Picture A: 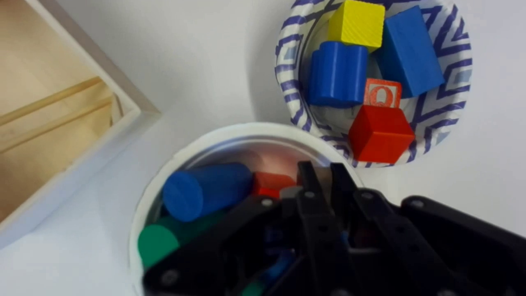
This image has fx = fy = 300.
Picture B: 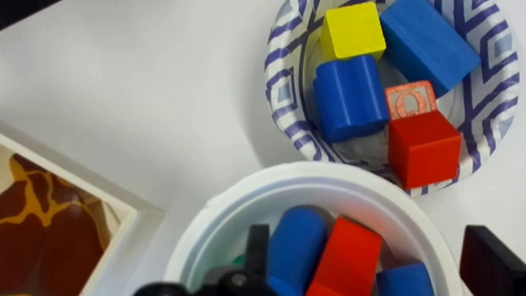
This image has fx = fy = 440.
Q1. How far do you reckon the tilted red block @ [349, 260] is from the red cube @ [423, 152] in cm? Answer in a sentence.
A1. The vector from the tilted red block @ [349, 260] to the red cube @ [423, 152] has a length of 7.0 cm.

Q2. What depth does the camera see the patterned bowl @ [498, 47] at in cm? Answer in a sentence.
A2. The depth of the patterned bowl @ [498, 47] is 26.3 cm.

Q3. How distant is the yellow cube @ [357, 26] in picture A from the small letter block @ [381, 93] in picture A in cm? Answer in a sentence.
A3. The distance separating the small letter block @ [381, 93] in picture A and the yellow cube @ [357, 26] in picture A is roughly 5.1 cm.

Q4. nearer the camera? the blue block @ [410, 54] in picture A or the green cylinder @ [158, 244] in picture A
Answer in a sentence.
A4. Comparing the blue block @ [410, 54] in picture A with the green cylinder @ [158, 244] in picture A, the nearer to the camera is the green cylinder.

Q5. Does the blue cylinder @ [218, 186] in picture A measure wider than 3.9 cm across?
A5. Nope.

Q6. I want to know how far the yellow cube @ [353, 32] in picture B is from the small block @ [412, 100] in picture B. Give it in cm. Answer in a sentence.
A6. The yellow cube @ [353, 32] in picture B and the small block @ [412, 100] in picture B are 5.2 cm apart.

